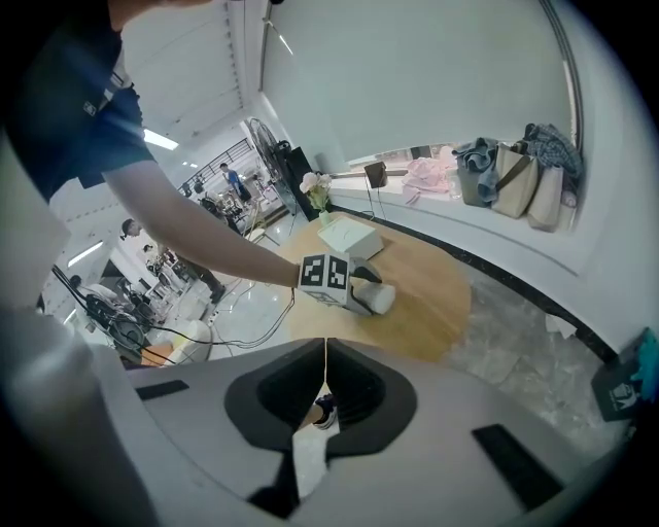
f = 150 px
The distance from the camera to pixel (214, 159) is 3.039 m.
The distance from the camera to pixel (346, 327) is 0.366 m.
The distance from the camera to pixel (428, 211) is 0.816 m.
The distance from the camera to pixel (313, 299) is 0.493 m.
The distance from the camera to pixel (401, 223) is 1.149 m.
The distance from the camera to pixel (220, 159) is 3.136 m.
